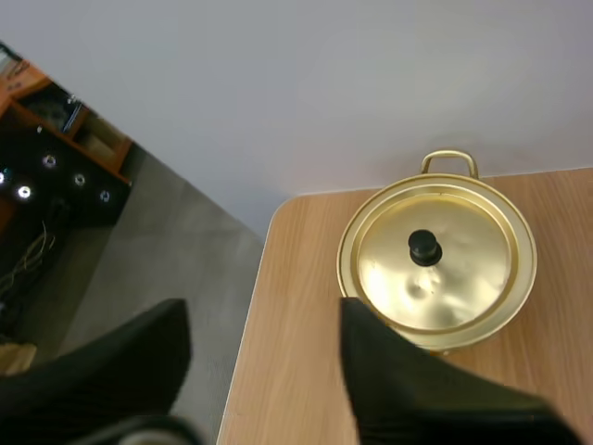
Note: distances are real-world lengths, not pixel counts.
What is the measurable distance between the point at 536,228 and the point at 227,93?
0.34 m

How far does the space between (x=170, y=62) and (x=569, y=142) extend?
15.39 inches

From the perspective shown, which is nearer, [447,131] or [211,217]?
[447,131]

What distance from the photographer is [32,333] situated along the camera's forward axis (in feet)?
6.49

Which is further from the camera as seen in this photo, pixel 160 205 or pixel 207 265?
pixel 160 205

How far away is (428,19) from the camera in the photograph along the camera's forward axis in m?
0.26

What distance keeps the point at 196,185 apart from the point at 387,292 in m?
0.35

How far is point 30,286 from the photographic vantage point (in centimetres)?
198.3

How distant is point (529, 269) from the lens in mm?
284

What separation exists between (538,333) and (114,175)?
2.05m

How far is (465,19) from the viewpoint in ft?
0.85

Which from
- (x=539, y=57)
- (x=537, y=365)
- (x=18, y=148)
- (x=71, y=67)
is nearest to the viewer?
(x=539, y=57)

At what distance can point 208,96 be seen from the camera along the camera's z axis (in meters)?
0.37

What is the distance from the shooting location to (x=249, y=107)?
1.241ft

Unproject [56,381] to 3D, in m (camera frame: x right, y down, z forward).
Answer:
(-0.044, 0.029, 0.064)

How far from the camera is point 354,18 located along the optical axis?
27.2 cm

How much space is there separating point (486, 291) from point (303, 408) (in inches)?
8.84

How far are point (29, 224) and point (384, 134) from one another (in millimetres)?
2041

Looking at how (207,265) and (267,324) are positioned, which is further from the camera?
(207,265)

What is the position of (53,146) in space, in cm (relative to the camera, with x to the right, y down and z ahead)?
(-115.7, -35.1, 165.3)

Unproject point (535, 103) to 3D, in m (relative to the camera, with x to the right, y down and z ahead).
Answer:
(0.204, -0.104, 0.314)

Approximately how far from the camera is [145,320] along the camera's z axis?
0.09 m

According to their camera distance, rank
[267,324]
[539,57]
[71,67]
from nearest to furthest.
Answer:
[539,57], [71,67], [267,324]
